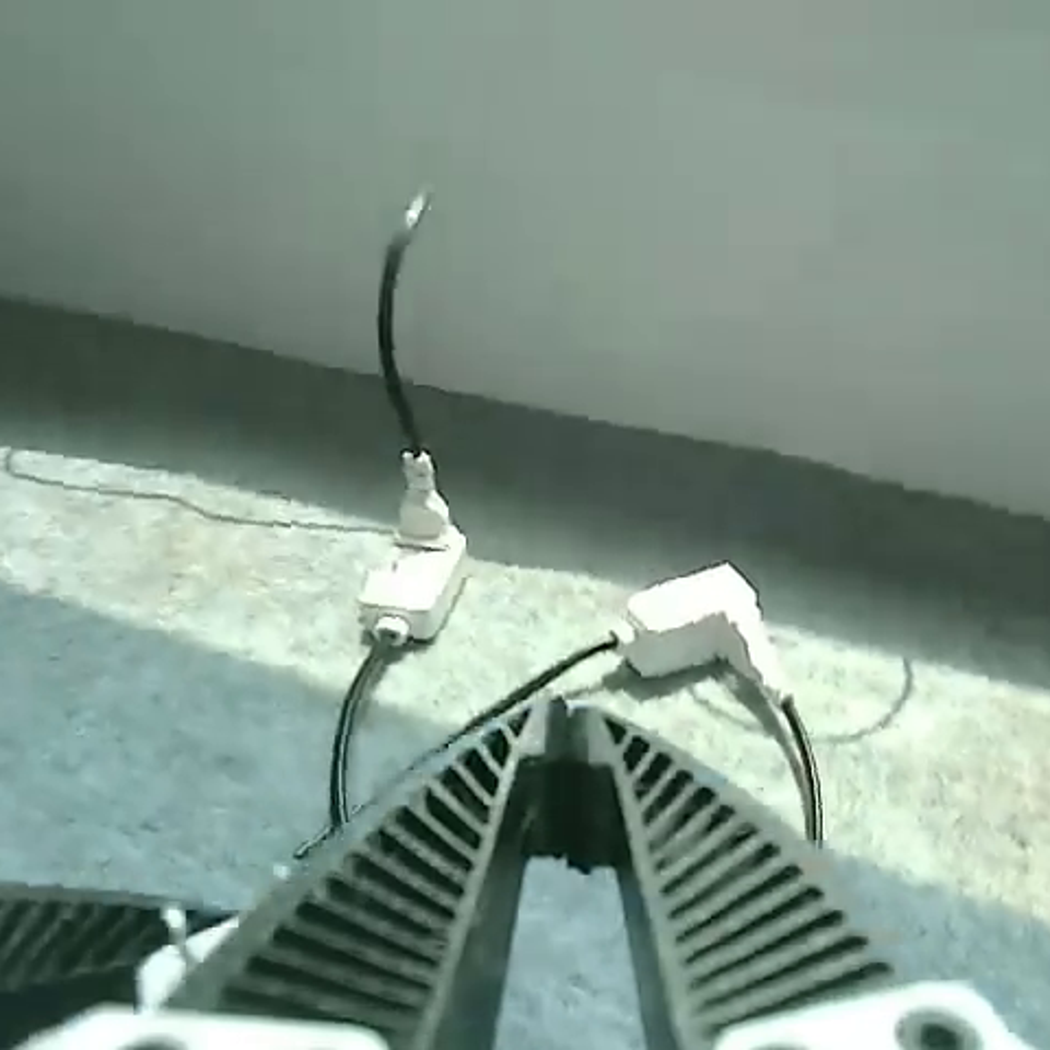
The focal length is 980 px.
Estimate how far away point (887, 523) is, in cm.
45.4
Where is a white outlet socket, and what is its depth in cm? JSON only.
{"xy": [694, 620], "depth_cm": 35.6}
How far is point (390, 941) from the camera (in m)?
0.083
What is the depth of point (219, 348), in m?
0.550
